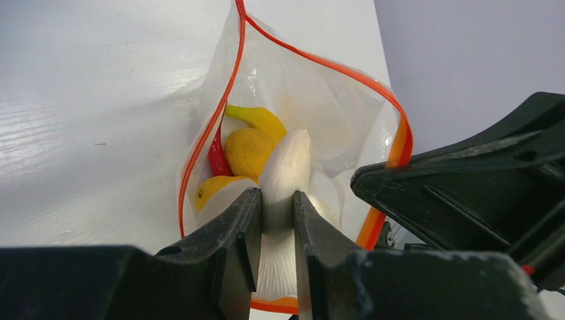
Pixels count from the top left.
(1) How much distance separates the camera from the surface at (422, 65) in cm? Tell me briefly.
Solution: 64.1 centimeters or so.
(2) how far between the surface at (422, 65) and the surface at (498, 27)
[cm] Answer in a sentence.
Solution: That's roughly 14.5 centimeters.
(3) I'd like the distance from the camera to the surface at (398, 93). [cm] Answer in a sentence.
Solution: The depth is 69.3 centimeters.
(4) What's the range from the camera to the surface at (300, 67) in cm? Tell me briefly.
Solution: Roughly 44.5 centimeters.
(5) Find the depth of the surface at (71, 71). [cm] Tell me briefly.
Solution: 23.4 centimeters or so.
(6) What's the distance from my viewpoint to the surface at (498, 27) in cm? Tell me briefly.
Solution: Depth: 53.7 centimeters.
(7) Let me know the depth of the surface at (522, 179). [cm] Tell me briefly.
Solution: 13.6 centimeters from the camera.
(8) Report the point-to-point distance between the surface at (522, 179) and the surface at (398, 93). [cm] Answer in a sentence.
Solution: The distance is about 60.5 centimeters.
